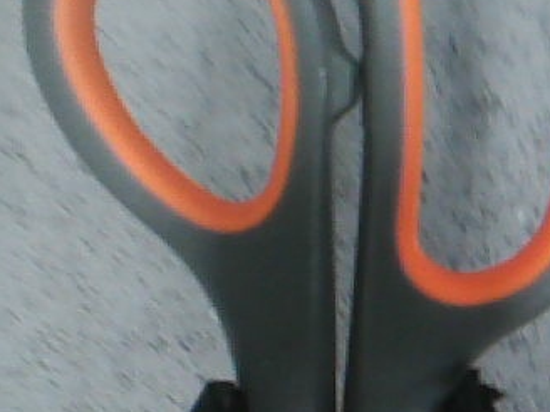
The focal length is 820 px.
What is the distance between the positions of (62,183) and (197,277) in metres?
0.160

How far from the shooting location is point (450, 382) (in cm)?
10.9

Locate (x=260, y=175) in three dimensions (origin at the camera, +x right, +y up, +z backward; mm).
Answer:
(-4, 9, -239)

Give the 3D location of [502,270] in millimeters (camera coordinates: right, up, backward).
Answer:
(30, -9, -108)

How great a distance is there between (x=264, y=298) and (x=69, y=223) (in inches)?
6.44

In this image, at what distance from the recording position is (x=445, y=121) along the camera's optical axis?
0.719 ft

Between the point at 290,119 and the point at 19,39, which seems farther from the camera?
the point at 19,39

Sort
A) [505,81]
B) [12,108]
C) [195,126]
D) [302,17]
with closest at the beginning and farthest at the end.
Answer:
[302,17] → [505,81] → [195,126] → [12,108]

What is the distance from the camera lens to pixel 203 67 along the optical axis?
0.800 ft

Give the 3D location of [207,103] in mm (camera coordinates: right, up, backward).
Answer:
(-20, 30, -244)

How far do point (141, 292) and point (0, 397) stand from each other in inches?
2.42

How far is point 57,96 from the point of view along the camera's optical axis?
0.110m

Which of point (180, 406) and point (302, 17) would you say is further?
point (180, 406)

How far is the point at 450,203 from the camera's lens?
0.719 ft

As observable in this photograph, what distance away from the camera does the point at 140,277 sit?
0.254m

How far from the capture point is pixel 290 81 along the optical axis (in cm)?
10.6

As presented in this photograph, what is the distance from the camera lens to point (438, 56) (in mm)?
219

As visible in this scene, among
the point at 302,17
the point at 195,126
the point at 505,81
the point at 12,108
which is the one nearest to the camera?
the point at 302,17

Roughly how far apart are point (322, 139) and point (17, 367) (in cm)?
19.5

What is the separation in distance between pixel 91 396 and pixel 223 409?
16.9 centimetres

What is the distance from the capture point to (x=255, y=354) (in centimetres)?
11.1

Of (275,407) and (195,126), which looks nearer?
(275,407)
